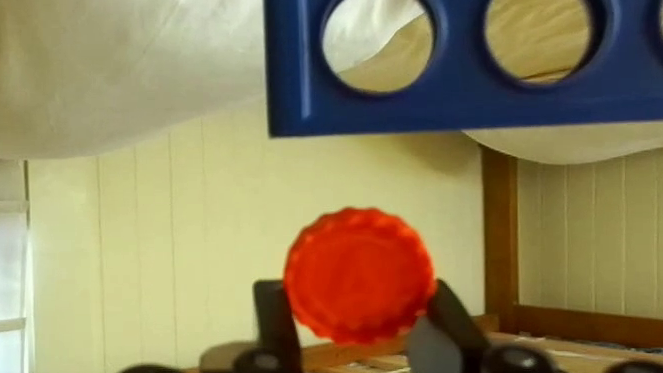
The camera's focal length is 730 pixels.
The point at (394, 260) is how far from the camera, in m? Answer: The point at (394, 260) lies at roughly 0.155 m from the camera.
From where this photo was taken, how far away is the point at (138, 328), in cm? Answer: The point at (138, 328) sits 140.9 cm from the camera.
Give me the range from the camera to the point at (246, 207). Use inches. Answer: The distance between the lens and the point at (246, 207) is 63.6 in.
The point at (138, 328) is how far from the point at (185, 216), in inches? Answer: As the crow flies, the point at (185, 216) to the point at (138, 328) is 9.9 in.
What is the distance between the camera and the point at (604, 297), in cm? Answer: The point at (604, 297) sits 191.3 cm from the camera.
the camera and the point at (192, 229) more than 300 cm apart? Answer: No.
